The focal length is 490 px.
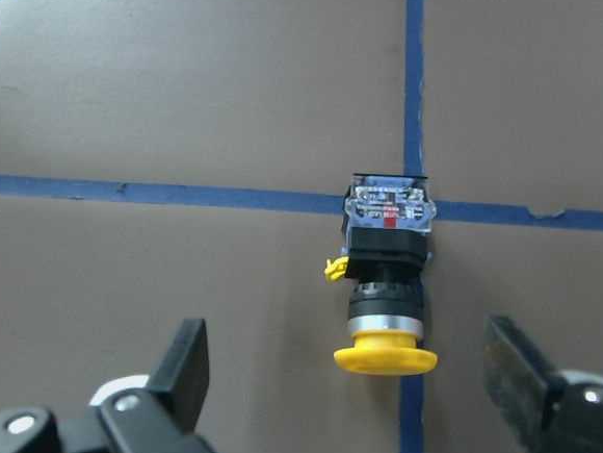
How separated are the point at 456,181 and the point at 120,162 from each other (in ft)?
0.53

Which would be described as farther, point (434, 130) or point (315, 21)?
point (315, 21)

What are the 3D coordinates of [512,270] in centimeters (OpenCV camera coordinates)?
(9.4, 2.0, 21.6)

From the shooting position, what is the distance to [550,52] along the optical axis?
10.04 inches

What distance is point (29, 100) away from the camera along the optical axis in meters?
0.25

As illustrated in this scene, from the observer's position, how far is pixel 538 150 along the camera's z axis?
23.6cm

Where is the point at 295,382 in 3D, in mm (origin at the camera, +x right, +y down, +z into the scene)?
(-2, 64, 202)

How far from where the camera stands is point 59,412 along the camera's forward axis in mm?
199

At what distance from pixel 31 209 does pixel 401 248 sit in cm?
17.1

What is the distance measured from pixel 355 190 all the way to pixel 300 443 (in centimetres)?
10.3

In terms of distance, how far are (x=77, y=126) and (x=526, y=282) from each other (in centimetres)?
22.7

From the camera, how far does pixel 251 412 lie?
0.650 feet

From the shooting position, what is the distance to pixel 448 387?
20.0cm

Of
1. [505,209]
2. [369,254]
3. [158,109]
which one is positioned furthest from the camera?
[158,109]

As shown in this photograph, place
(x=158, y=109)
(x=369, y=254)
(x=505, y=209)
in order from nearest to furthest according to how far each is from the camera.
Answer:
(x=369, y=254) → (x=505, y=209) → (x=158, y=109)

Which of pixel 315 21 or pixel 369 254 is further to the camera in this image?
pixel 315 21

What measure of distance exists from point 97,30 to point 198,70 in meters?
0.06

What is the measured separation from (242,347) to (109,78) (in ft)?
0.51

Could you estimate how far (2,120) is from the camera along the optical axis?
24.7 cm

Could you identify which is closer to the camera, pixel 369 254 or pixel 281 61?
pixel 369 254

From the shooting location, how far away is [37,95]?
25.1 cm

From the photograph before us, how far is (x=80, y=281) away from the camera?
8.58 inches

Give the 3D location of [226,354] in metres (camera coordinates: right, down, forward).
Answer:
(-0.032, 0.054, 0.206)
